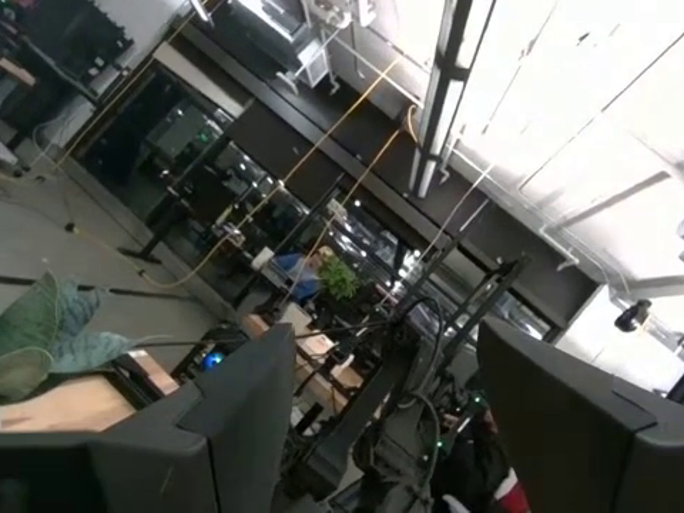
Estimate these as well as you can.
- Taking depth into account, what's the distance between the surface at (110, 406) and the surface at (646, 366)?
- 4.53 metres
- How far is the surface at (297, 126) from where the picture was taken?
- 4.84 metres
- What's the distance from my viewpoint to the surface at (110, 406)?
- 0.72 metres
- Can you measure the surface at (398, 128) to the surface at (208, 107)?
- 2.00 metres
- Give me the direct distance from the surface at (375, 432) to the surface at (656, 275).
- 4.38 metres
